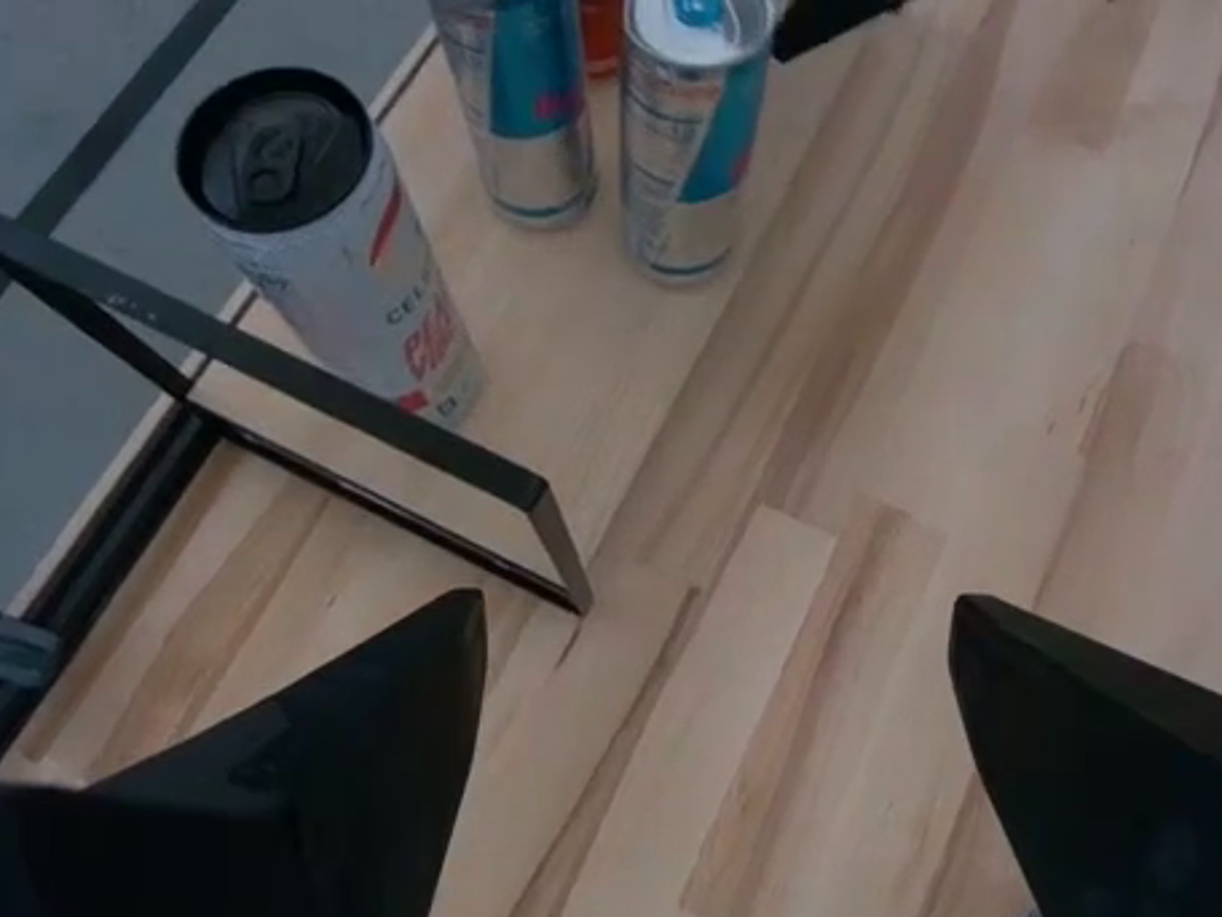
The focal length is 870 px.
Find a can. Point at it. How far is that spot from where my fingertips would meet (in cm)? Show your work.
Where the fingertips would meet: pixel (743, 643), depth: about 11.0 cm
Can: pixel (285, 162), depth: about 23.8 cm
Forward = object depth - fingertip depth = 23.8 - 11.0 = 12.8 cm
Right of the fingertips: about -11.4 cm
Down from the fingertips: about -11.0 cm
Straight-line distance = sqrt(forward^2 + right^2 + down^2) = sqrt(12.8^2 + (-11.4)^2 + (-11.0)^2) = 20.4 cm
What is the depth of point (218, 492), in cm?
41.7
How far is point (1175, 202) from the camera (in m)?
0.469
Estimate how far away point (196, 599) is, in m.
0.402
